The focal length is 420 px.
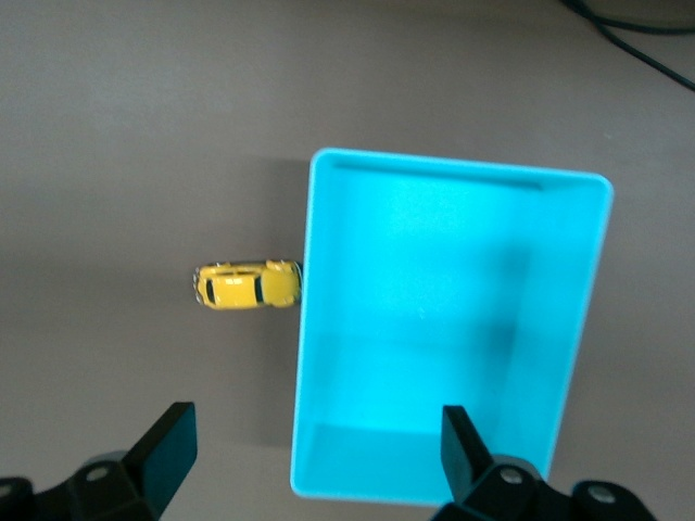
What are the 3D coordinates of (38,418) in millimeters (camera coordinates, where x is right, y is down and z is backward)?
(-363, 182, -484)

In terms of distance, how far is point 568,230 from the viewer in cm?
35.5

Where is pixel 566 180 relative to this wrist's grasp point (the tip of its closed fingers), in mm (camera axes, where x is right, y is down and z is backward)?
(183, -125, -170)

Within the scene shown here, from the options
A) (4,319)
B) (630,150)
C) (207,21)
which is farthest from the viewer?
(4,319)

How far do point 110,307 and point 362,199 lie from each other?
0.297 metres

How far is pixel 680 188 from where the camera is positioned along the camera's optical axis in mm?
424

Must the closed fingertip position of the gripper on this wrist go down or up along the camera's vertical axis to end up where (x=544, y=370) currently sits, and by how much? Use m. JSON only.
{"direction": "down", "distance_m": 0.038}

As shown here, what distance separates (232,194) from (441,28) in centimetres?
25.7

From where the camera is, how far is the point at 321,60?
398mm

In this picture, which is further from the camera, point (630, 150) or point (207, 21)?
point (630, 150)

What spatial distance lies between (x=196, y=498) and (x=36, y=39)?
20.65 inches

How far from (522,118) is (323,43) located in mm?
206

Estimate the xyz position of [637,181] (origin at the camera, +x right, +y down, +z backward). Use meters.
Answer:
(0.293, -0.082, -0.423)

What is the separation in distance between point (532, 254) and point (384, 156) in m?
0.193

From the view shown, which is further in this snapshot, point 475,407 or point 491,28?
point 475,407

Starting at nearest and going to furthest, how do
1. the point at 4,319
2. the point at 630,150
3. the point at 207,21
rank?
the point at 207,21
the point at 630,150
the point at 4,319

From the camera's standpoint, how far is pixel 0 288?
449mm

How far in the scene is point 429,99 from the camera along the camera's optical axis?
406mm

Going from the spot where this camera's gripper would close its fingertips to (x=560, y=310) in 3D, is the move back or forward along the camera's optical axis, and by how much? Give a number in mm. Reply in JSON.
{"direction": "forward", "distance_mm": 194}

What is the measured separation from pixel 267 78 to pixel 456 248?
25.1 centimetres

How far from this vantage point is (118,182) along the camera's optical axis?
42.5 cm

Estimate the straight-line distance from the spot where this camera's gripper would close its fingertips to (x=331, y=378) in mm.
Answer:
314

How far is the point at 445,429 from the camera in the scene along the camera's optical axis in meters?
0.139

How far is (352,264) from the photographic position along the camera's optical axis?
0.440 meters

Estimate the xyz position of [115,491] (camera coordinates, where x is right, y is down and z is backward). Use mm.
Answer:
(-56, 55, -100)

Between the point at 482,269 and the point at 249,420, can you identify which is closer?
the point at 482,269

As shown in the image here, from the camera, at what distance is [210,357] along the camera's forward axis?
1.535 feet
